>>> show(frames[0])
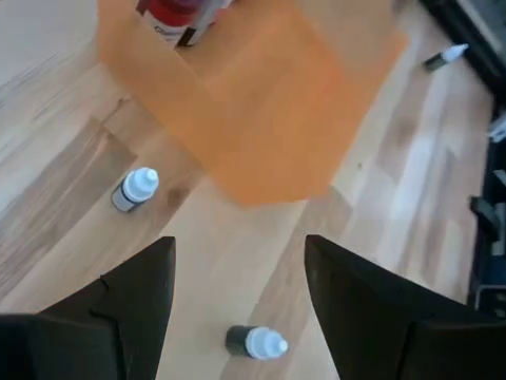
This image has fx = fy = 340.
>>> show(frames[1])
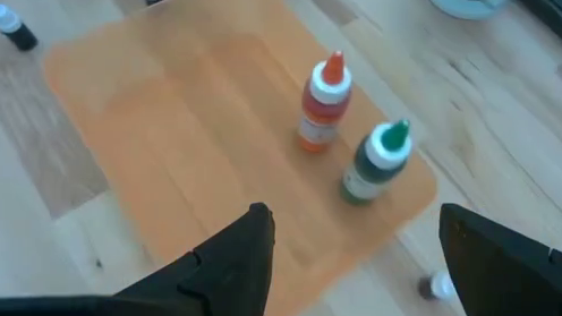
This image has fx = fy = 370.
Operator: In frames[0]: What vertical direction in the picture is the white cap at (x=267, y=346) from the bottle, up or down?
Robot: down
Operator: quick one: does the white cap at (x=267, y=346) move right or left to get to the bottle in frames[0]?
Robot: left
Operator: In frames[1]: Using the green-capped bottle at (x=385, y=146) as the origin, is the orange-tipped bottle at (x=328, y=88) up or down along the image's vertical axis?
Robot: up
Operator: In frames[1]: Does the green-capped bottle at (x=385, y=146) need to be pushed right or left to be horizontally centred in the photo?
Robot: left
